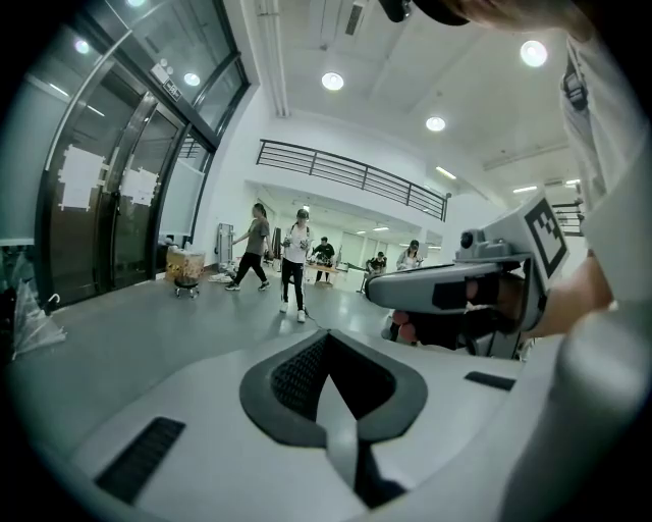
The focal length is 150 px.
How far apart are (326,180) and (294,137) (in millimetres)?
1755

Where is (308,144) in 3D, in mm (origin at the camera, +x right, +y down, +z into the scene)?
(-548, -3343, 3913)

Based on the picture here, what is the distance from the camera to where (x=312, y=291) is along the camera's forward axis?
3.671 m

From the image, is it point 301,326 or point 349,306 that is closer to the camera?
point 301,326

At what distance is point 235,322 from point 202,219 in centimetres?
225.0

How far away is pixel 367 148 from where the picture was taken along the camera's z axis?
4.174 metres

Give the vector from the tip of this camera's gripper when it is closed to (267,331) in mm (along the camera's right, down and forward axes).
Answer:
(-699, 812, 1514)

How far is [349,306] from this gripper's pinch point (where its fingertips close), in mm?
3238

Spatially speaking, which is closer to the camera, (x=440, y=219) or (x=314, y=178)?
(x=314, y=178)

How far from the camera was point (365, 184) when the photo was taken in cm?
420.3

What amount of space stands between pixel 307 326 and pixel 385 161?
5149mm

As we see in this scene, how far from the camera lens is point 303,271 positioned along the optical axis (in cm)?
228.1

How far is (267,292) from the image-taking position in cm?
288.8

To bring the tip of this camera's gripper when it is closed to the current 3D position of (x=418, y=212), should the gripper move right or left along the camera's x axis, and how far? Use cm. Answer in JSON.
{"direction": "right", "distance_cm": 298.9}

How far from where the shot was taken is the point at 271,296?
2758 mm

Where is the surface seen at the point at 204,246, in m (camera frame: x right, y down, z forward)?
(-2.486, -0.232, 2.637)

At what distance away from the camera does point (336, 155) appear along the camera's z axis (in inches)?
156.89

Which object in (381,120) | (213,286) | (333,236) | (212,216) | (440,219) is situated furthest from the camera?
(333,236)

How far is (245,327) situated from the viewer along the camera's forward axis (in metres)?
1.561

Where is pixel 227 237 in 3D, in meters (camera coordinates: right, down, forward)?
(-2.391, -0.498, 3.324)

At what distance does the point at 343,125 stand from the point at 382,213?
3075mm

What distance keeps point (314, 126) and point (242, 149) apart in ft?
7.646

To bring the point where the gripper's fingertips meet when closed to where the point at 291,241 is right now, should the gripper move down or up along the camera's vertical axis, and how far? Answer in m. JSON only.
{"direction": "up", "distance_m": 0.293}

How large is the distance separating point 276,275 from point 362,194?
3.456 meters

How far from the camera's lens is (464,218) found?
3.894 meters

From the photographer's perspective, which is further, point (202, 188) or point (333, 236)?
point (333, 236)

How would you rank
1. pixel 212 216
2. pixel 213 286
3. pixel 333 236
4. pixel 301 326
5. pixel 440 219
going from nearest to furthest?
1. pixel 301 326
2. pixel 213 286
3. pixel 212 216
4. pixel 440 219
5. pixel 333 236
